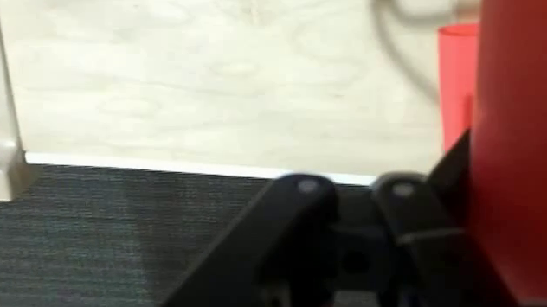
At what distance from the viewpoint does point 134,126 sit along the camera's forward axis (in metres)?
0.423

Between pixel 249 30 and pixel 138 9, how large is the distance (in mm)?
66

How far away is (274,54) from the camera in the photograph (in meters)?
0.381

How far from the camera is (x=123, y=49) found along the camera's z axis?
1.312 feet

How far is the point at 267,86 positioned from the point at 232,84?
0.021 meters

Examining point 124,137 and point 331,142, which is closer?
point 331,142

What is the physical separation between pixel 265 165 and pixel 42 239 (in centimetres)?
110.4

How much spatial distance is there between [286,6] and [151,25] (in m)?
0.083

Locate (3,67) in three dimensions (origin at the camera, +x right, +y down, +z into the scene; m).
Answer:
(-0.163, -0.054, 0.420)

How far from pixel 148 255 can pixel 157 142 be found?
3.261ft

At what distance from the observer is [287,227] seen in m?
0.114

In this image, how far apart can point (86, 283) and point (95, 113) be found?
3.593ft

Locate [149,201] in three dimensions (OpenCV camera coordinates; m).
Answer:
(-0.238, 0.091, 1.317)

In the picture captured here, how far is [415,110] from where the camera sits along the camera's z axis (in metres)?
0.379

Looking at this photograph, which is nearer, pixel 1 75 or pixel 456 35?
pixel 456 35

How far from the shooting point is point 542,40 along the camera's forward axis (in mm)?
112

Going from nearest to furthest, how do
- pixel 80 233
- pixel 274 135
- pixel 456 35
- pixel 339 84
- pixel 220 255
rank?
pixel 220 255
pixel 456 35
pixel 339 84
pixel 274 135
pixel 80 233

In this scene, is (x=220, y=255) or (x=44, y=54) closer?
(x=220, y=255)

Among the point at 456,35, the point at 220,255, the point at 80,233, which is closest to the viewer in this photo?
the point at 220,255

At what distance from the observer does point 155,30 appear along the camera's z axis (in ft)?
1.280

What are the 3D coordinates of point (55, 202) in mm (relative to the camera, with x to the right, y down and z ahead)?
(-422, 94, 1360)

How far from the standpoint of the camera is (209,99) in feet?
1.324

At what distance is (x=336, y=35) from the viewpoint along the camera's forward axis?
367 millimetres
